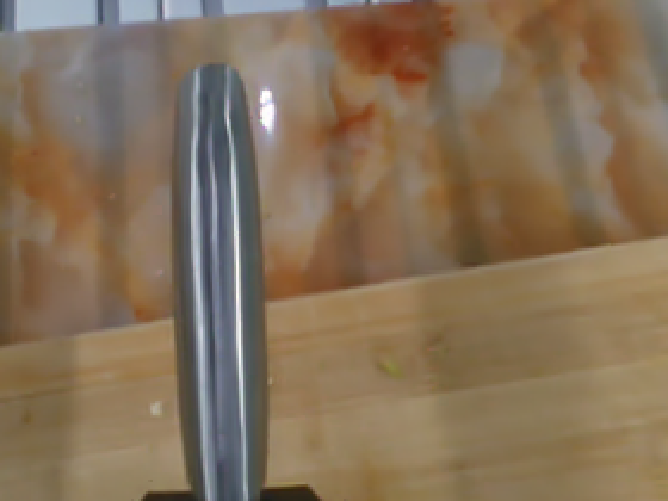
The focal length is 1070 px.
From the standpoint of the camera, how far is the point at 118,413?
0.323m

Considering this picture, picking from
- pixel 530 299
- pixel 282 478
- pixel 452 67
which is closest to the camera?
pixel 282 478

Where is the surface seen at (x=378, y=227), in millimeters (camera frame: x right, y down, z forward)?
(15, -8, 372)

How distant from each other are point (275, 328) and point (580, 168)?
126mm

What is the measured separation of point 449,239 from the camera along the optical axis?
37.1cm

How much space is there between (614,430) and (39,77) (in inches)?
9.26

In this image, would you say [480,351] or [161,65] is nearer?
[480,351]

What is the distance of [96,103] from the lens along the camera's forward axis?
39.1 cm

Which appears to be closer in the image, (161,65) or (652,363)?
(652,363)

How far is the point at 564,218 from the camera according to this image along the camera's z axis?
14.78 inches

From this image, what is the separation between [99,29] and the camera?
0.406m

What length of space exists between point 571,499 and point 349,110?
0.155 meters

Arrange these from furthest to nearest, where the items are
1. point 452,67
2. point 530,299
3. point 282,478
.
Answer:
point 452,67, point 530,299, point 282,478

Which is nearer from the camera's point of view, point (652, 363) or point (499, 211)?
point (652, 363)

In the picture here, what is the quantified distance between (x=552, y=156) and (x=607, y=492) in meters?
0.122

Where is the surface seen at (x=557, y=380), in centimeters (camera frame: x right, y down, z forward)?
(6.7, 3.9, 33.3)

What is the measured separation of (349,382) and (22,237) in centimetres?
12.6

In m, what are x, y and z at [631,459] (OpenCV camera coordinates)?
(0.085, 0.060, 0.323)

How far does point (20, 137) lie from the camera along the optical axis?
38.4cm

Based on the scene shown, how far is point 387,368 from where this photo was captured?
332mm

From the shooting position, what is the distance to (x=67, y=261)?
1.192 ft

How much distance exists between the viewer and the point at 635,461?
32.3cm

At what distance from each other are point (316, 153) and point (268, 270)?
47 mm
